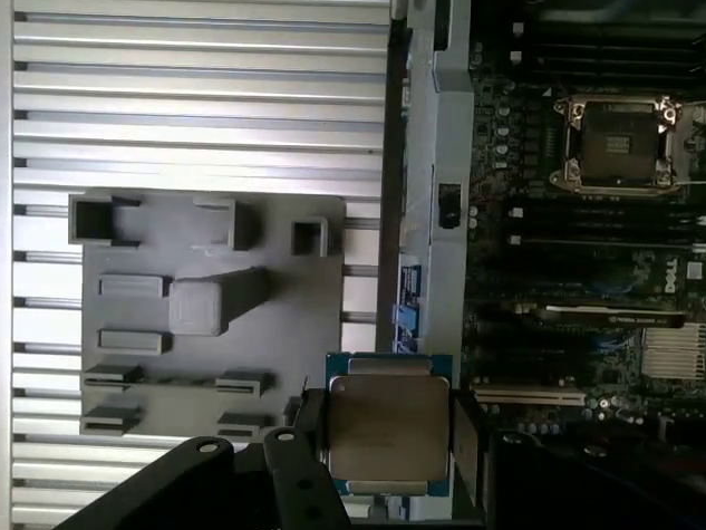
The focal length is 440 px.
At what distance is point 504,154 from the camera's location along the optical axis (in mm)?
341

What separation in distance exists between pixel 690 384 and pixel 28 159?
578mm

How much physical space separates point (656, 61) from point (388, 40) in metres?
0.207

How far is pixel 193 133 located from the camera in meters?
0.368

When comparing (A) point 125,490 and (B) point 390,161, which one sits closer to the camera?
(A) point 125,490

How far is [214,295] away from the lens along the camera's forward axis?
0.227 metres

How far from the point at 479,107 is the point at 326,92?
0.123 metres

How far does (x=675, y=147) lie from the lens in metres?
0.332

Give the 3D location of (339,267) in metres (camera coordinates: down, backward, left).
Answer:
(0.002, -0.366, 0.011)

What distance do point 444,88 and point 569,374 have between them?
10.30 inches

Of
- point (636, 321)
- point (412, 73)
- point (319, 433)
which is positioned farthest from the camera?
point (412, 73)

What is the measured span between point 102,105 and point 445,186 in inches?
12.67

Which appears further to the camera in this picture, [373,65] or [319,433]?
[373,65]

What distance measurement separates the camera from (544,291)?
0.345 meters

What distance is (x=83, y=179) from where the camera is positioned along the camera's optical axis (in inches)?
14.65

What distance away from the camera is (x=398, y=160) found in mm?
347

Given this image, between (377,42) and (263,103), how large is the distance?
0.345ft

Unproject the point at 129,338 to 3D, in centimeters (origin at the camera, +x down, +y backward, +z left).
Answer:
(6.1, -36.3, 18.5)

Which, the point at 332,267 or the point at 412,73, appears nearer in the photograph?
the point at 412,73

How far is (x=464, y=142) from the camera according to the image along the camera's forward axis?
19.4 centimetres

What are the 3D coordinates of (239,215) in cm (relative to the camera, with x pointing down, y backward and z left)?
(-3.7, -33.6, 8.6)

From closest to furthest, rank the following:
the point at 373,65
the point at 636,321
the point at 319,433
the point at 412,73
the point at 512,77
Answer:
the point at 319,433 < the point at 636,321 < the point at 412,73 < the point at 512,77 < the point at 373,65

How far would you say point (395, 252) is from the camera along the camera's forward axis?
35.1cm
